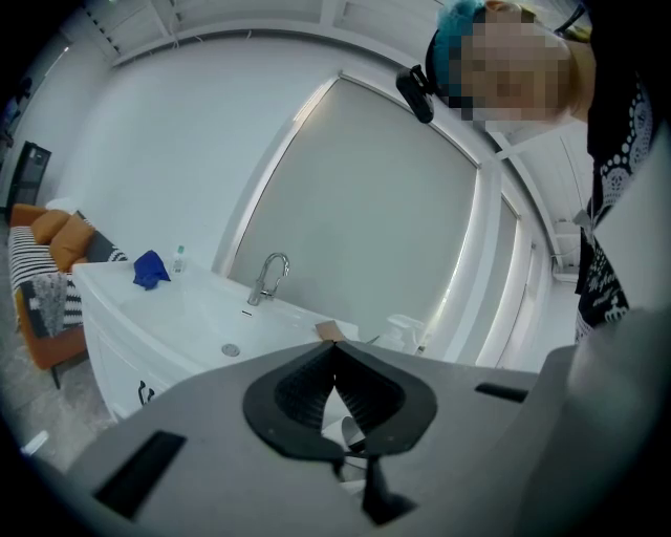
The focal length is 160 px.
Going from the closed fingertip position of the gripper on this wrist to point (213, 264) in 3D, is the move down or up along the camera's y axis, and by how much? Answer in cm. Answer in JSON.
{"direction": "up", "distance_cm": 5.6}

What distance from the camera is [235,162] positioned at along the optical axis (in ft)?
2.08

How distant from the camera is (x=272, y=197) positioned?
847mm

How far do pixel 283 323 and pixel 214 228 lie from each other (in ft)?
1.81

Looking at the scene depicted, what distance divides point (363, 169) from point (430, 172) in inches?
23.45

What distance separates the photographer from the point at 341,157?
90.1 centimetres

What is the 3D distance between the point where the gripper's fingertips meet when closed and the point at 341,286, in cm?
85.2

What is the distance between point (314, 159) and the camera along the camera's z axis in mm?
873

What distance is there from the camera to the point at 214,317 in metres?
0.48

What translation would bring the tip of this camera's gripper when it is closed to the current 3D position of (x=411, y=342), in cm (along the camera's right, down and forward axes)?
(18.8, 13.8, 23.6)

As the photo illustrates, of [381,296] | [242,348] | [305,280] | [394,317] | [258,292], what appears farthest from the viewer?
[381,296]

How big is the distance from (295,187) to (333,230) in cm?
34.6

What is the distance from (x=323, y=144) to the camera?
877mm

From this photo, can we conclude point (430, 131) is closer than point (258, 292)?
No

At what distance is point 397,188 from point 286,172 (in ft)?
2.43

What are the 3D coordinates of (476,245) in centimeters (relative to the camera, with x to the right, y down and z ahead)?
(120.0, -16.3, 104.6)

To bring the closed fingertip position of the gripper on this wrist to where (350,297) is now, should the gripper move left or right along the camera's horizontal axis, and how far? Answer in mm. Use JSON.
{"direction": "right", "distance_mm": 105}

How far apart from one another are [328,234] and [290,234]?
21.9 cm

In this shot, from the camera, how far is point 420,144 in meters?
1.00

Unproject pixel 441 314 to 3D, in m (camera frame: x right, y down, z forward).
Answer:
(0.914, 0.408, 1.138)

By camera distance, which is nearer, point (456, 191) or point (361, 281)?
point (361, 281)

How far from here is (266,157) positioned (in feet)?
2.35

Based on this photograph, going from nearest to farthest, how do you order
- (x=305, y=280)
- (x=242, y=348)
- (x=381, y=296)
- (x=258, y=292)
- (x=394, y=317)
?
(x=394, y=317) → (x=242, y=348) → (x=258, y=292) → (x=305, y=280) → (x=381, y=296)

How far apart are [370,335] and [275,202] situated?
105.0cm

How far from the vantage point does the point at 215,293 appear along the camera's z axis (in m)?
0.58

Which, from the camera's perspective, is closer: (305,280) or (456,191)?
(305,280)

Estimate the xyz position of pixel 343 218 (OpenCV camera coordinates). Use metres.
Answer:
(0.065, -0.283, 0.930)
